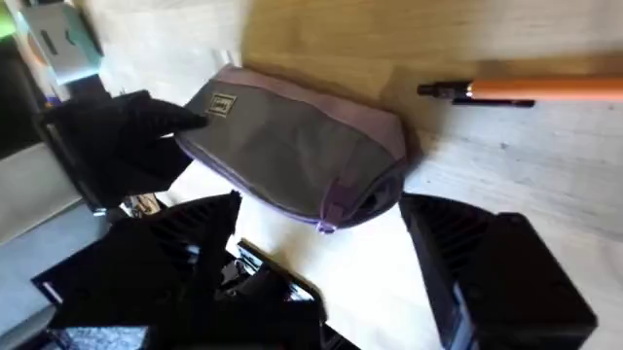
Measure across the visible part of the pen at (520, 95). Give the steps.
Actual size: about 1.4 cm
Opposite edges: (520, 80), (520, 106)
Size in the image = 106 - 80 = 26 px
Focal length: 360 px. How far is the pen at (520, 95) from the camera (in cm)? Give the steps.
Depth = focal length * actual size / size in the image = 360 * 1.4 / 26 = 19.4 cm
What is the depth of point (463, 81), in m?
0.209
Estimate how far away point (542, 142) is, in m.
0.196
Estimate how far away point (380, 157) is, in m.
0.234
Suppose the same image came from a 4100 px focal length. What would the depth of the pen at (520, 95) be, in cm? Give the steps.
Depth = focal length * actual size / size in the image = 4100 * 1.4 / 26 = 220.8 cm
